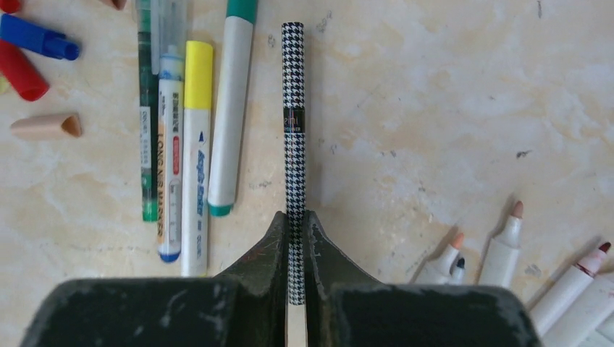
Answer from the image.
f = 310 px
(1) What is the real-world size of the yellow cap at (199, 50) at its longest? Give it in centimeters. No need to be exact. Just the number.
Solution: 3
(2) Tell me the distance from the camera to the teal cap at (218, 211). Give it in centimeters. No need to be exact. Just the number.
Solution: 15
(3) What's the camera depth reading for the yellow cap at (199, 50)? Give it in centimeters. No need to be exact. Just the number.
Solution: 14
